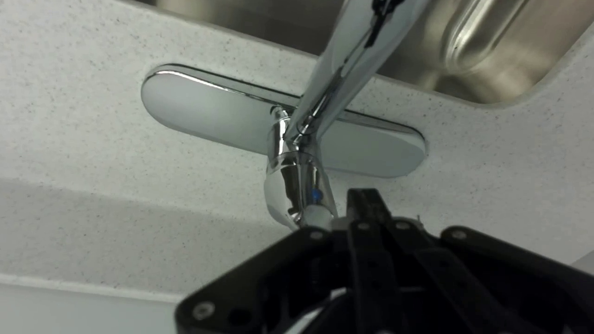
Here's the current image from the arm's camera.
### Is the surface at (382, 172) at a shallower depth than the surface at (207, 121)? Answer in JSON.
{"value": false}

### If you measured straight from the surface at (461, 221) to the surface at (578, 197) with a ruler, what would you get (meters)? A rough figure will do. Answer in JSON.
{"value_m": 0.12}

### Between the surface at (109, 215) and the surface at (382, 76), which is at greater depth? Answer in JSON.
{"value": "surface at (109, 215)"}

